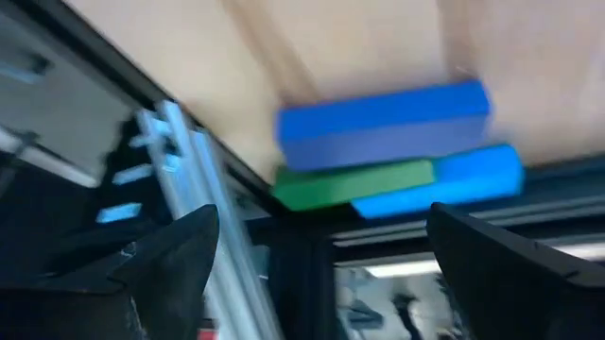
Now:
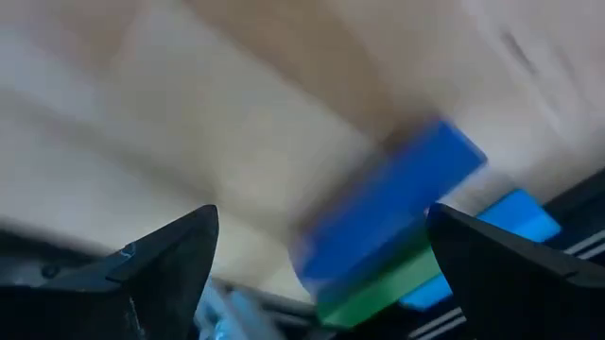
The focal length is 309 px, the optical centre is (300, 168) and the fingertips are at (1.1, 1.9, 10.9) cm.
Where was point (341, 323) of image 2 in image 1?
[285, 202]
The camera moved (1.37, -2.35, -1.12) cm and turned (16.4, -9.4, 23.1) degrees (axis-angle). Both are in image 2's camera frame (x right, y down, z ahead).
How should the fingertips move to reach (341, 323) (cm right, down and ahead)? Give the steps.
Match in image 1: (285, 202)
Lens distortion: small
Without the rotation = (285, 202) rotated by (-16.4, 9.4, -23.1) degrees = (370, 288)
Disparity in y = 288 − 323 = -35 px
Pixels from centre = 288 − 168 = 120 px
Depth = (focal length × move down − pixels from centre × move ahead) ÷ disparity = (309 × (-2.35) − 120 × (-1.12)) ÷ (-35) = (-726.15 − (-134.4)) ÷ (-35) = -591.75 ÷ (-35) = 16.9 cm
Right of the camera = (x − centre x) × depth ÷ focal length = (341 − 300) × 16.9 ÷ 309 = 2.2 cm
Down from the camera = (y − centre y) × depth ÷ focal length = (323 − 168) × 16.9 ÷ 309 = 8.5 cm
From the fingertips = (right, down, depth) − fingertips = (2.2, 8.5, 16.9) − (1.1, 1.9, 10.9) = (1.1, 6.6, 6.0) cm
Would closing now pinch that exact spot? no
